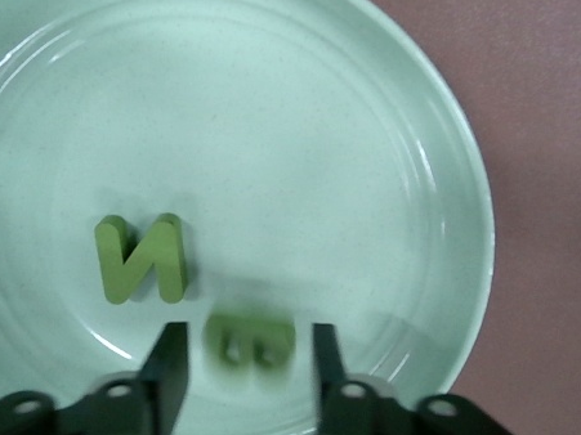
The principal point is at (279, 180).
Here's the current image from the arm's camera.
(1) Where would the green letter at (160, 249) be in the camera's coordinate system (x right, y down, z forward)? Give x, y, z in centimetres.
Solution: [-4.1, 2.4, 17.3]
